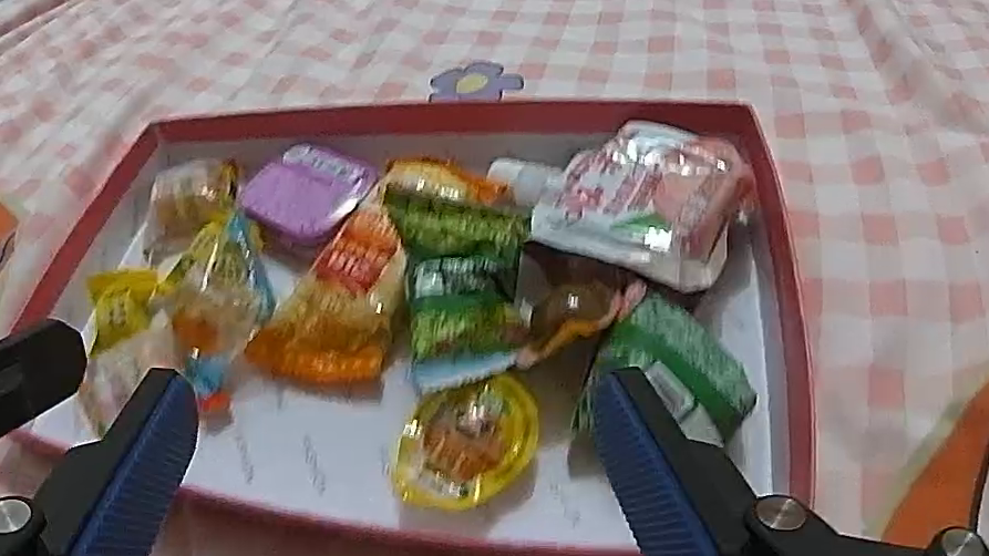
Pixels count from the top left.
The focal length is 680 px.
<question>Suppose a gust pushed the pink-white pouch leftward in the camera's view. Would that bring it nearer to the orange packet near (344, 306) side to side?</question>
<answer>yes</answer>
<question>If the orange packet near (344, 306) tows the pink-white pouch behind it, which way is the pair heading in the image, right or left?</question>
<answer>left</answer>
